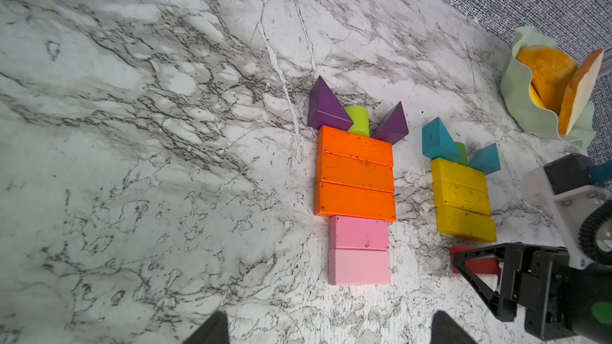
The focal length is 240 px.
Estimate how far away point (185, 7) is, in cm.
23.6
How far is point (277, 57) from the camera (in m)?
0.266
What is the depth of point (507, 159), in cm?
40.3
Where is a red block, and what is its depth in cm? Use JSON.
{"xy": [481, 266], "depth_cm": 24.4}
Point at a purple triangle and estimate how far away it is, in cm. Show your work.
Position in the image: (326, 110)
Endpoints: (307, 122), (337, 99)
Size in the image = sqrt((337 - 307)^2 + (122 - 99)^2) = 38 px
Real size: about 3.7 cm
Distance from the camera = focal length * real size / size in the image = 240 * 3.7 / 38 = 23.4 cm
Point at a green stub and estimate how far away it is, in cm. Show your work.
Position in the image: (357, 112)
Endpoints: (356, 105), (358, 134)
Size in the image = sqrt((358 - 356)^2 + (134 - 105)^2) = 29 px
Real size: about 3.2 cm
Distance from the camera = focal length * real size / size in the image = 240 * 3.2 / 29 = 26.5 cm
